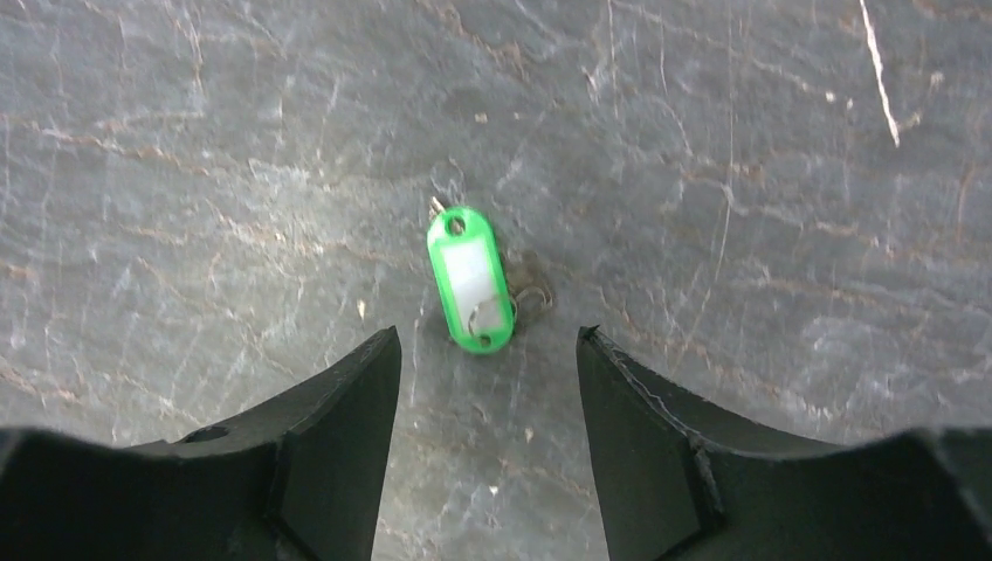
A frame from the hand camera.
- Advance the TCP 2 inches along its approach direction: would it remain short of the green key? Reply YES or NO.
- NO
